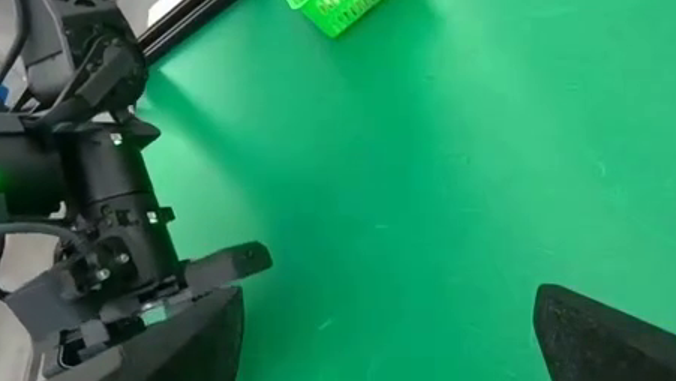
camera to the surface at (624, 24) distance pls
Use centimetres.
31.7 centimetres
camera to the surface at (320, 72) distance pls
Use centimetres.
46.4 centimetres
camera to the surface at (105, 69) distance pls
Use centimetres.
31.4 centimetres
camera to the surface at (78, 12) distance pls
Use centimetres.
31.9 centimetres
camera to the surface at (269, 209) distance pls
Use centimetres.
41.0 centimetres
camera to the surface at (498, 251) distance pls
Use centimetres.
28.5 centimetres
